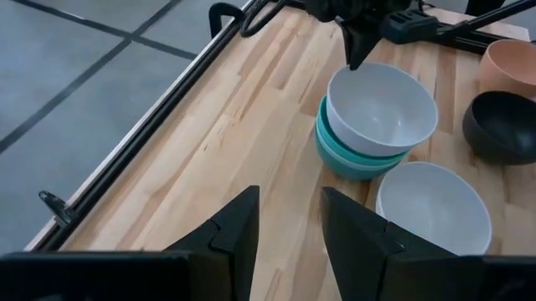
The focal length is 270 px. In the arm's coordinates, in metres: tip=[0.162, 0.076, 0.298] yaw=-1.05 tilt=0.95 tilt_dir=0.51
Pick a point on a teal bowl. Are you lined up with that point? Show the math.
Teal bowl: pixel (350, 155)
Spot straight below the gripper: (273, 296)
Error right in the picture ~ 0.109 m
Error up in the picture ~ 0.169 m
Picture right, in the arm's axes = (cos(yaw), sin(yaw)) = (cos(-1.05), sin(-1.05)) = (0.498, -0.867)
Picture up, in the arm's axes = (-sin(yaw), cos(yaw)) = (0.867, 0.498)
Move = error right * picture right + error up * picture up = 0.109 * (0.498, -0.867) + 0.169 * (0.867, 0.498) = (0.201, -0.010) m
Goal = tip + move = (0.162, 0.076) + (0.201, -0.010) = (0.363, 0.066) m
Length of the move = sqrt(0.201**2 + (-0.010)**2) = 0.201 m
Lined up (within 0.02 m)? 0.201 >= 0.02, so no
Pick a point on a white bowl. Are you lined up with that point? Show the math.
White bowl: pixel (382, 108)
Spot straight below the gripper: (273, 296)
Error right in the picture ~ 0.172 m
Error up in the picture ~ 0.255 m
Picture right, in the arm's axes = (cos(yaw), sin(yaw)) = (cos(-1.05), sin(-1.05)) = (0.498, -0.867)
Picture up, in the arm's axes = (-sin(yaw), cos(yaw)) = (0.867, 0.498)
Move = error right * picture right + error up * picture up = 0.172 * (0.498, -0.867) + 0.255 * (0.867, 0.498) = (0.307, -0.022) m
Goal = tip + move = (0.162, 0.076) + (0.307, -0.022) = (0.469, 0.054) m
Length of the move = sqrt(0.307**2 + (-0.022)**2) = 0.308 m
Lined up (within 0.02 m)? 0.308 >= 0.02, so no
